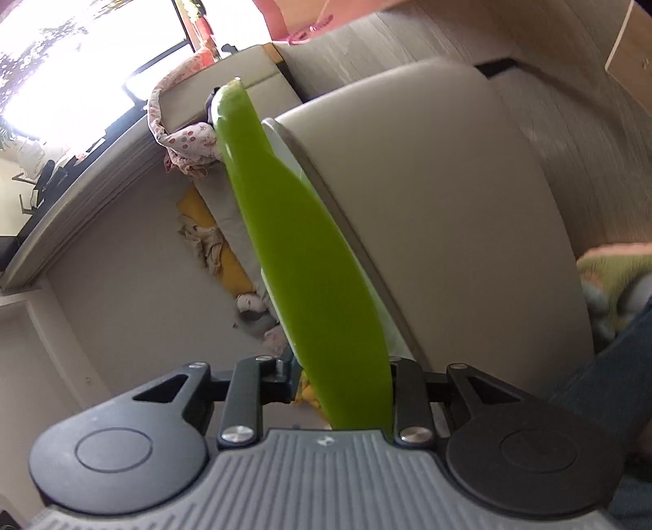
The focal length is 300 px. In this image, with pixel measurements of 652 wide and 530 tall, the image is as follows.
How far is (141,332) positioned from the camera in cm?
191.9

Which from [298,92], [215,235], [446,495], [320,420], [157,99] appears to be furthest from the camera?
[320,420]

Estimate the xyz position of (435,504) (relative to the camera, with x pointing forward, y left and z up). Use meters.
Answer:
(0.041, -0.020, -0.042)

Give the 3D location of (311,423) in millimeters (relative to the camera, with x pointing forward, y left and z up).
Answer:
(2169, 117, -1167)

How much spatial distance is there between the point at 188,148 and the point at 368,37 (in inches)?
33.86

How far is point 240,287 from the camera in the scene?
1852 mm

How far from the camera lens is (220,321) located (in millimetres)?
1996

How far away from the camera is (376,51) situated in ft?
2.030

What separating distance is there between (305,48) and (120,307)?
206.0cm

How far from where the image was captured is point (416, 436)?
57 millimetres

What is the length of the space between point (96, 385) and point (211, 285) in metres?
1.367

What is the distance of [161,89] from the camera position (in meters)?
0.982

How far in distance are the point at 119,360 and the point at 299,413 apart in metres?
1.495

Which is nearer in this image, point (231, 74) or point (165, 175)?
point (231, 74)

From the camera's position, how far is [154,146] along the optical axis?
1.420 meters

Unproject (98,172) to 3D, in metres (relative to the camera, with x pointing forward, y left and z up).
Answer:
(1.289, 1.298, 0.574)

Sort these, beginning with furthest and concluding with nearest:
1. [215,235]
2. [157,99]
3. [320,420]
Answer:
1. [320,420]
2. [215,235]
3. [157,99]

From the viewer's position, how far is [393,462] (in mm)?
52

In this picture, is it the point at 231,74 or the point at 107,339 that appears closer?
the point at 231,74

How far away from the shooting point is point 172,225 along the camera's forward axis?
185.5 cm

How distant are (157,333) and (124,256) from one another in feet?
1.995

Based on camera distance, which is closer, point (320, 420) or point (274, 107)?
point (274, 107)

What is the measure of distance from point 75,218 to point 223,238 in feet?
3.430
